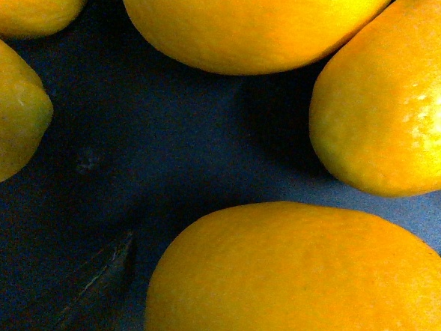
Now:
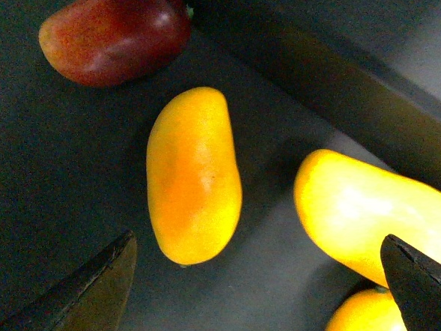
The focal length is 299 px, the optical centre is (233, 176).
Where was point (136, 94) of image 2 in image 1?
out of view
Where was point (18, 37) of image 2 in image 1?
out of view
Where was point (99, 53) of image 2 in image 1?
out of view
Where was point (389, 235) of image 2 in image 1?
on the gripper
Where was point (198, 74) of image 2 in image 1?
out of view
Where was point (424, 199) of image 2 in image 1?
out of view
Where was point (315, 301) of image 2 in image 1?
out of view
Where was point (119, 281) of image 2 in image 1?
on the gripper
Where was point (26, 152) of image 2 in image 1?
out of view
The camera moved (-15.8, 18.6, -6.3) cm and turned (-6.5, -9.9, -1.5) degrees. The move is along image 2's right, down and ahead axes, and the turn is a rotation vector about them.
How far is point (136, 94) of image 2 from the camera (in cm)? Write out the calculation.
In image 1: out of view, so can't triangulate
Estimated depth ≈ 23.3 cm
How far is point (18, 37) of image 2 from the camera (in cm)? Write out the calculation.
In image 1: out of view, so can't triangulate
Estimated depth ≈ 25.6 cm
